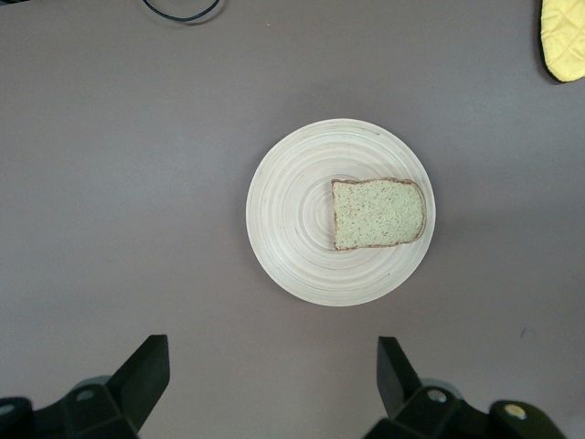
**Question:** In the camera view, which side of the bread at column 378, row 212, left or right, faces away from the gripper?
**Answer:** right

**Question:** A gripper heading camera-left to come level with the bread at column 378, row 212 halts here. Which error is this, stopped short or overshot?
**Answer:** overshot

